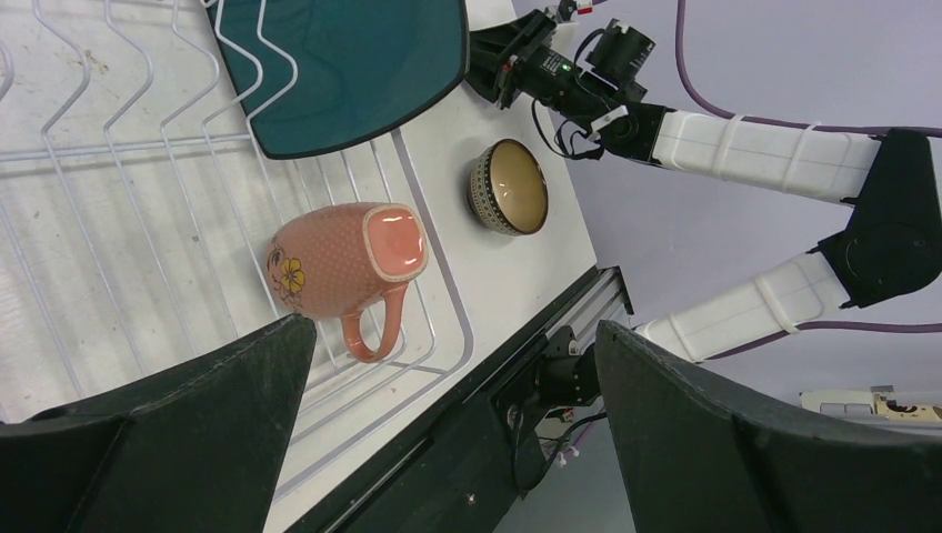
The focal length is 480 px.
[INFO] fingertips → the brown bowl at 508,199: 0.426 metres
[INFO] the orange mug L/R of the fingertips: left
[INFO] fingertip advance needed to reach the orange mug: 0.112 metres
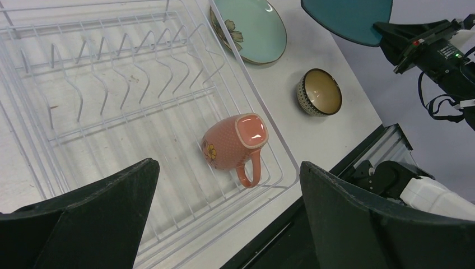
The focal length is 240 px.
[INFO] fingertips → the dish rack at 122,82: 0.336 metres
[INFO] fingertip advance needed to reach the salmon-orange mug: 0.125 metres
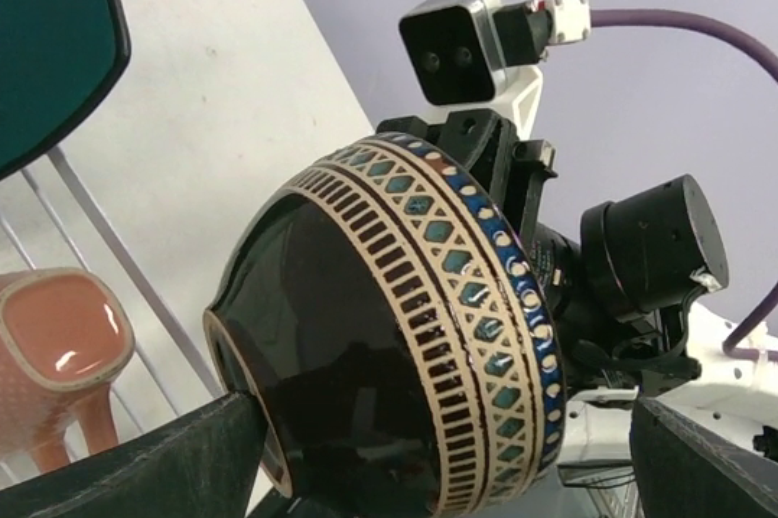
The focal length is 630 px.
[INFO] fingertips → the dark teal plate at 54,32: 0.231 metres
